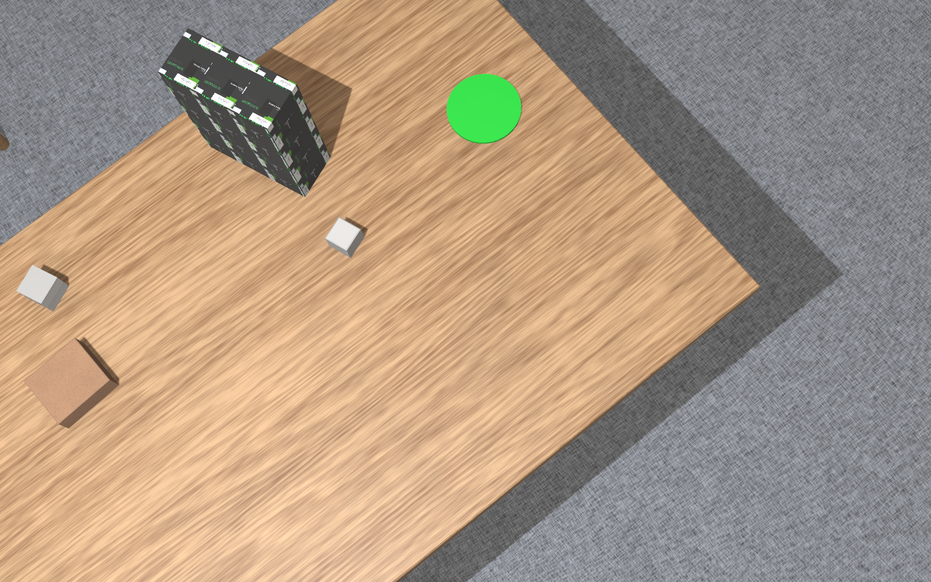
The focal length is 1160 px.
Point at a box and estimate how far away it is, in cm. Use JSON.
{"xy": [71, 383], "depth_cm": 139.7}
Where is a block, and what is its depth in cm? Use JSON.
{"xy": [42, 288], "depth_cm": 142.8}
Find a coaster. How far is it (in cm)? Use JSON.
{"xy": [484, 108], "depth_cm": 149.0}
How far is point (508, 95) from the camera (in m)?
1.493
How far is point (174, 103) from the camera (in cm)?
255.8
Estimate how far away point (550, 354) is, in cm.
140.0
